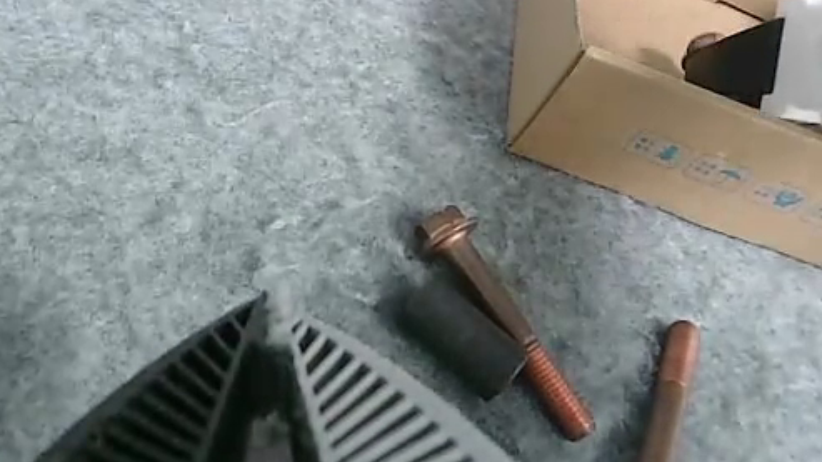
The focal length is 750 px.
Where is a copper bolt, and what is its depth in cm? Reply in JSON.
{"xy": [442, 234], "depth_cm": 22.5}
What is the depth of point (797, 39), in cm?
24.6
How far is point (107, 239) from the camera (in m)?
0.203
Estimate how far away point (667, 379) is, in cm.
22.3
